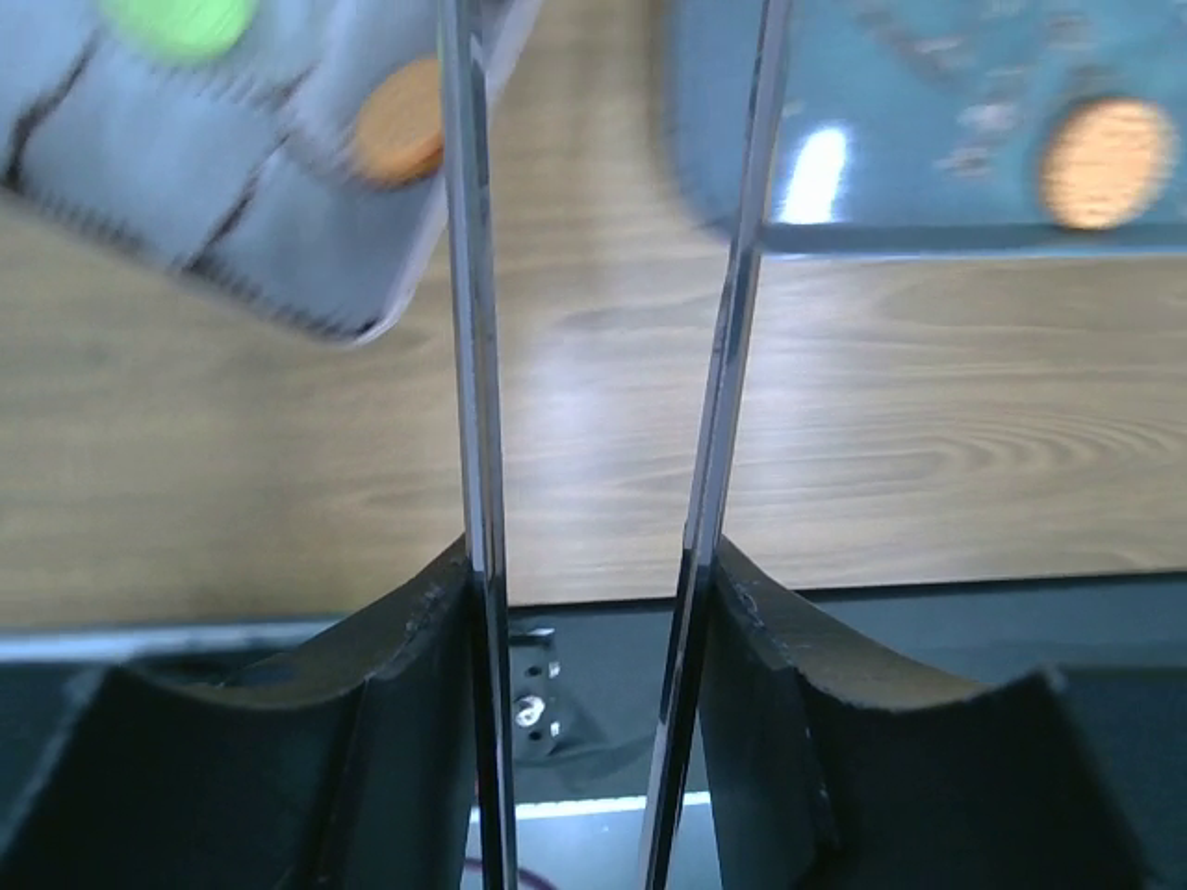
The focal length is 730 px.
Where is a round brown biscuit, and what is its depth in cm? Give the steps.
Pixel: (1110, 156)
Endpoints: (1109, 99), (1109, 227)
Apparent span = 227 - 99 = 128 px
Real span ≈ 4.8 cm
Depth = focal length · real span / apparent span = 730 · 4.8 / 128 = 27.4 cm
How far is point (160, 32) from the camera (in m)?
0.225
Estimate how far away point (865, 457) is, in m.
0.339
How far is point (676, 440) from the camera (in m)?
0.324
